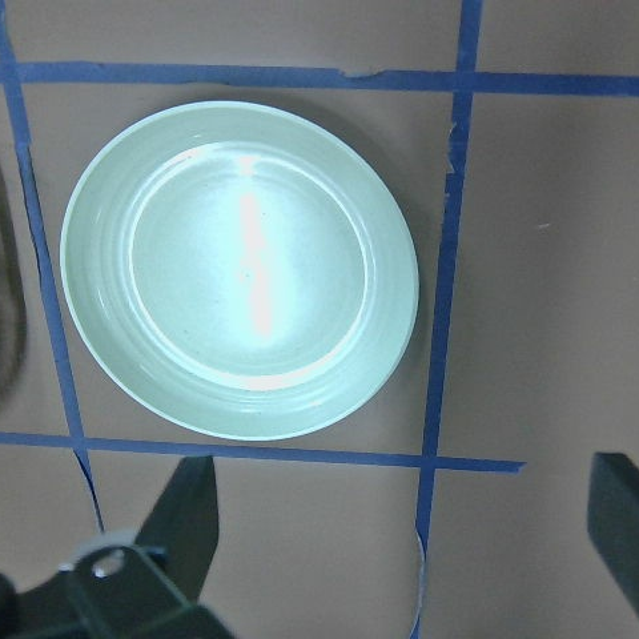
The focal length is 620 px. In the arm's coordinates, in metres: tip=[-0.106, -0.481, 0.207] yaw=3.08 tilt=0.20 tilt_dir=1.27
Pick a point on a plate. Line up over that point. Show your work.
Plate: pixel (237, 258)
Going straight down, the gripper lands at: (402, 251)
Error right in the image ≈ -0.093 m
Error up in the image ≈ -0.009 m
Image right, in the arm's axes = (cos(yaw), sin(yaw)) = (cos(3.08), sin(3.08)) = (-0.998, 0.062)
Image up, in the arm's axes = (-sin(yaw), cos(yaw)) = (-0.062, -0.998)
Move = error right * image right + error up * image up = -0.093 * (-0.998, 0.062) + (-0.009) * (-0.062, -0.998) = (0.093, 0.003) m
Target = tip + move = (-0.106, -0.481) + (0.093, 0.003) = (-0.013, -0.478) m
Distance to move = sqrt(0.093^2 + 0.003^2) = 0.093 m
Lined up already (within 0.02 m)? 0.093 >= 0.02, so no
